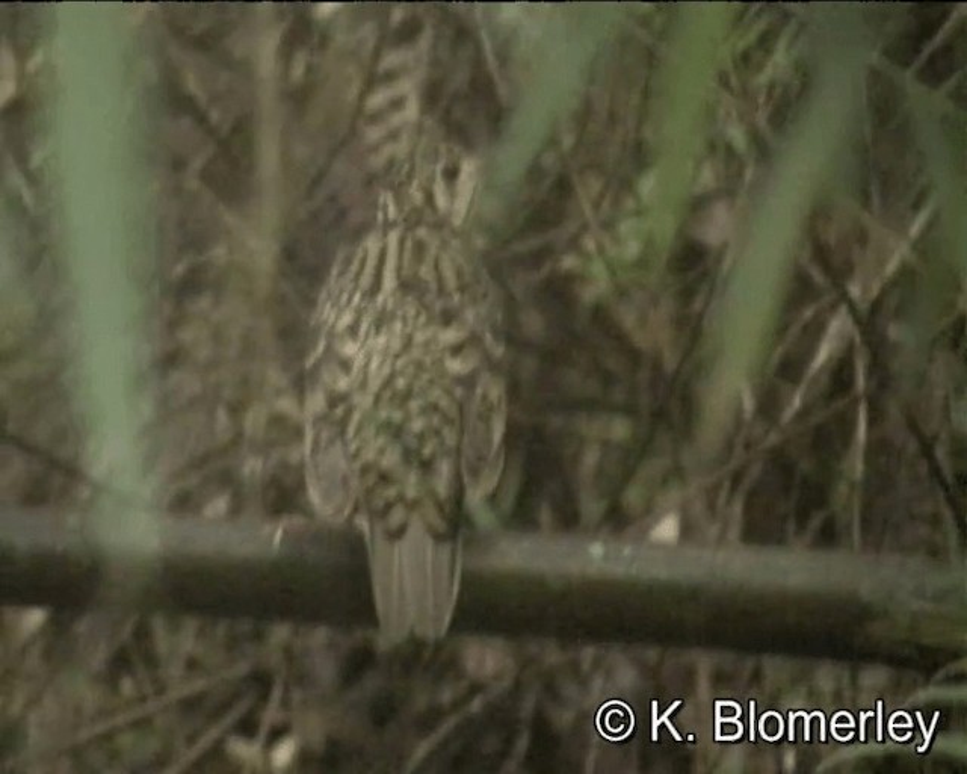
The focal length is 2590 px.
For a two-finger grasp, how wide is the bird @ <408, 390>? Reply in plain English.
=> Close to 0.3 feet.
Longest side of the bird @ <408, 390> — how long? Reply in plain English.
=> Estimated 0.8 feet.
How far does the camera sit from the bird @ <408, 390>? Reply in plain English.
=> Roughly 4.0 feet from the viewpoint.
